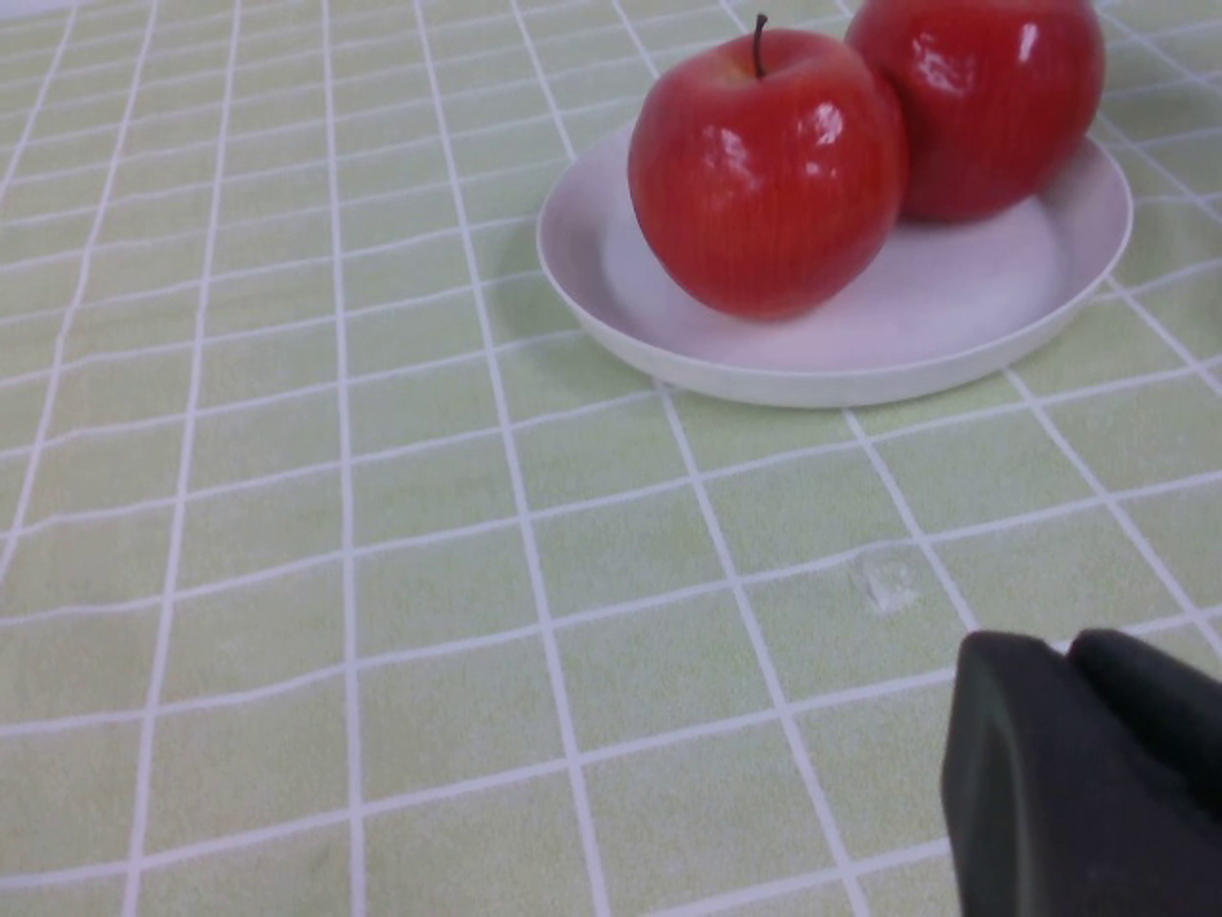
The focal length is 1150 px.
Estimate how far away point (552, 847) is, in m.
0.240
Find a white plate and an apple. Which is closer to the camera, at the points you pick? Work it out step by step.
White plate: at (957, 300), depth ≈ 35.3 cm
Apple: at (766, 148), depth ≈ 30.2 cm
Compare the depths: 30.2 < 35.3
Closer to the camera: apple
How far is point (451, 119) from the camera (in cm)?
50.1
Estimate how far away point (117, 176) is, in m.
0.503
